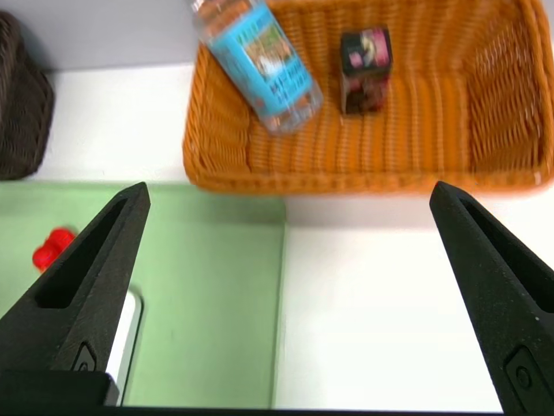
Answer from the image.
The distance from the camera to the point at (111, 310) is 8.7 cm.
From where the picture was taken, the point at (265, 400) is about 33.4 cm away.
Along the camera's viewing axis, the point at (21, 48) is 39.6 cm out.
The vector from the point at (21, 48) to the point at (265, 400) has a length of 44.6 cm.
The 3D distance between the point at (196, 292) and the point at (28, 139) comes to 27.1 cm.
